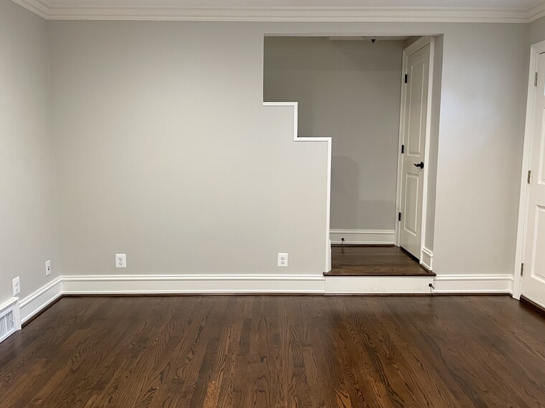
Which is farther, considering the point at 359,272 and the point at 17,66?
the point at 359,272

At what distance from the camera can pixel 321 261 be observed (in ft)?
12.9

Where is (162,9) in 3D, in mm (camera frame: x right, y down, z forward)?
(-849, -1505, 3627)

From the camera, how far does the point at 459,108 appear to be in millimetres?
3824

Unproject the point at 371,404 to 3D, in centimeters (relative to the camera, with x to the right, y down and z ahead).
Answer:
(49, 100, 233)

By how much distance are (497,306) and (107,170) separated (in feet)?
10.8

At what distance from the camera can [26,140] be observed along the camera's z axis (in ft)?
11.0

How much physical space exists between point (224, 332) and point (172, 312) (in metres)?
0.57

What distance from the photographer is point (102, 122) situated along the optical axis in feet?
12.3

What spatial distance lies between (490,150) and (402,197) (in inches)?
44.3

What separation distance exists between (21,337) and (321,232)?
232 cm

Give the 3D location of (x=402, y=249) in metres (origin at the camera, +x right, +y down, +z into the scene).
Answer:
(1.31, 0.46, 4.75)

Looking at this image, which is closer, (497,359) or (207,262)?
(497,359)

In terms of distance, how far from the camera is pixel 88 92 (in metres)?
3.73

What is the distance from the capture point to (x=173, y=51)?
3.72 meters

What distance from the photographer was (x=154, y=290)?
3.94 metres

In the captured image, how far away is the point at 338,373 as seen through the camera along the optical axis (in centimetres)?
263

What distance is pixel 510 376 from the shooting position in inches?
103

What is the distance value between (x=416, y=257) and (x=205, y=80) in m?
2.47

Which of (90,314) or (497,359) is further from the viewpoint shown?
(90,314)

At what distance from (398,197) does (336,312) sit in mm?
1805
